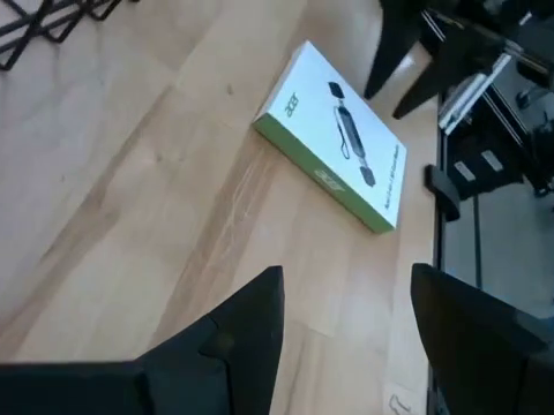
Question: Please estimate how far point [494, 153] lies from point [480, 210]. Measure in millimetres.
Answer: ~2265 millimetres

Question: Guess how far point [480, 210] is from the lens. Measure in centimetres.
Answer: ~250.1 centimetres

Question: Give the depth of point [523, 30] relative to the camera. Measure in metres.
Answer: ~0.222 metres

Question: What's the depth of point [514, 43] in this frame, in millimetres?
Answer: ~231 millimetres

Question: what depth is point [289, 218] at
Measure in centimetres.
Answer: ~21.4 centimetres

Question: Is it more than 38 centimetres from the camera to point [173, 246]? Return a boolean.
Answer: False

